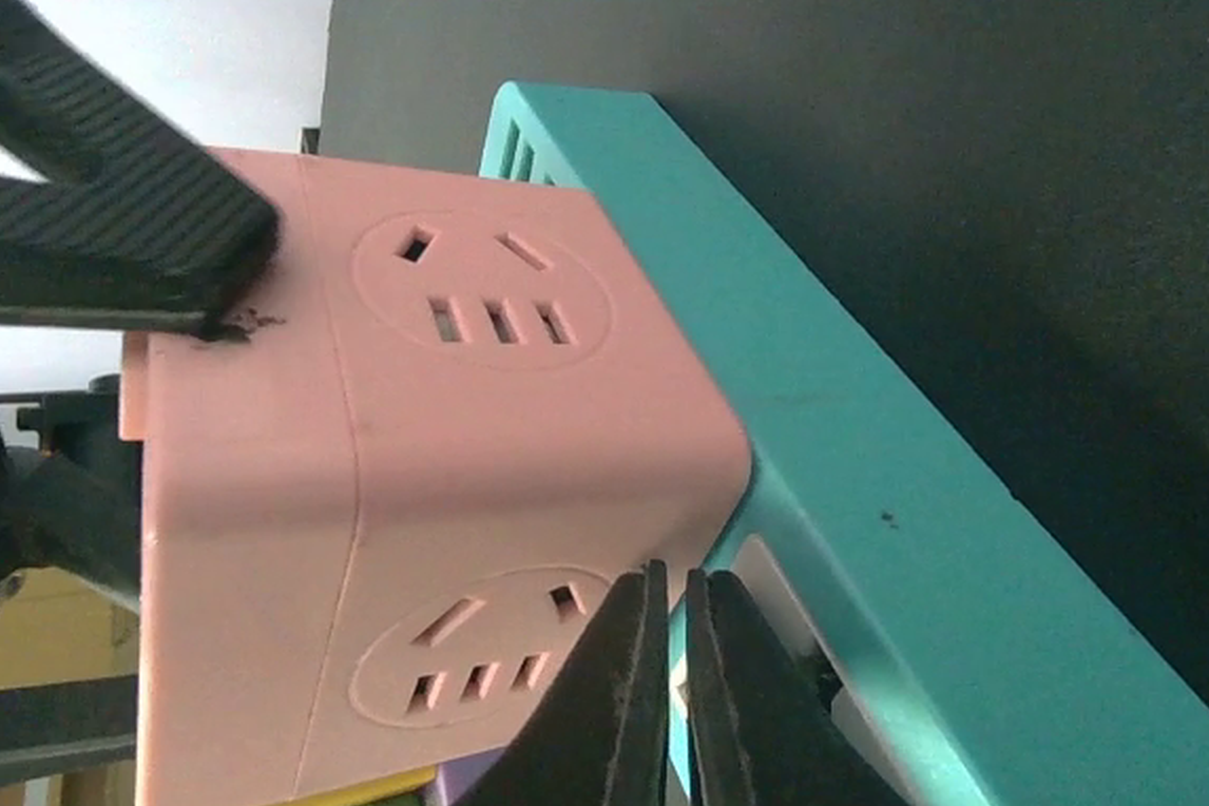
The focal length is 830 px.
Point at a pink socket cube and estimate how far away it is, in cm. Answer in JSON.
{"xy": [463, 418], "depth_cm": 7.6}
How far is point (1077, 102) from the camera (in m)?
0.091
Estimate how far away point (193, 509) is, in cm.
6.2
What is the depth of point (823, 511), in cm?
8.3
